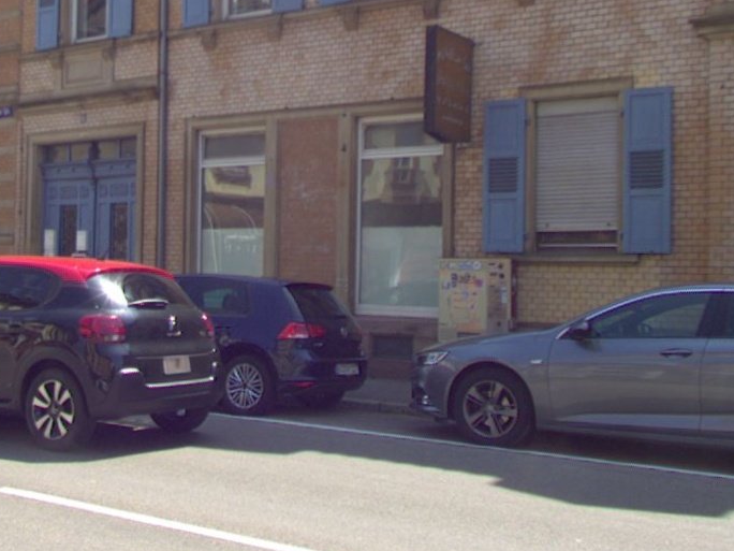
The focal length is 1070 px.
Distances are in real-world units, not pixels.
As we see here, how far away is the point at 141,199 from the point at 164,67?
6.61ft

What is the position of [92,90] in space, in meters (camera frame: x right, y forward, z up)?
(-4.42, 16.77, 2.90)

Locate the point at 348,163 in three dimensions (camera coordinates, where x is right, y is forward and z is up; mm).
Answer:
(-284, 14669, 1477)

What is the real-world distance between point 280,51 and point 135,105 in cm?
272

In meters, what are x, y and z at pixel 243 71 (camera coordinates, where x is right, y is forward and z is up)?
(-1.81, 15.45, 2.88)

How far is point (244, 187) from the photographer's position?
18.2m

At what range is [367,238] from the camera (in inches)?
579

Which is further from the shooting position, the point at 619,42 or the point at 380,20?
the point at 380,20

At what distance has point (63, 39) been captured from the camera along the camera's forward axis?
17.2 meters

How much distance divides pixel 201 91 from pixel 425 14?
3684 mm

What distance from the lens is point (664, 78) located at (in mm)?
12699

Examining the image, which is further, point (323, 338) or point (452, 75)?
point (452, 75)

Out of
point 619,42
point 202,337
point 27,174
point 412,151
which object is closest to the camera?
point 202,337

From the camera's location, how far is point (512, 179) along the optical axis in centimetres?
1349

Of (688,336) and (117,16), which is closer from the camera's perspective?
(688,336)

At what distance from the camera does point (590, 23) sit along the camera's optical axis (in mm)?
13106

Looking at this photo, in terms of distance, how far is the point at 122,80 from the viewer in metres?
16.4

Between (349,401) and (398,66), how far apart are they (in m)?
4.57

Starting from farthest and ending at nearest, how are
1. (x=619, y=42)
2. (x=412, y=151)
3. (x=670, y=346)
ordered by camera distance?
(x=412, y=151) → (x=619, y=42) → (x=670, y=346)

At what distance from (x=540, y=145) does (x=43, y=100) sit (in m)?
8.28

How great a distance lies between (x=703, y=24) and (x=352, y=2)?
4429 millimetres

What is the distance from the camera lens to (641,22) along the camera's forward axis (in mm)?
12818

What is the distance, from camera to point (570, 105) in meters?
13.4
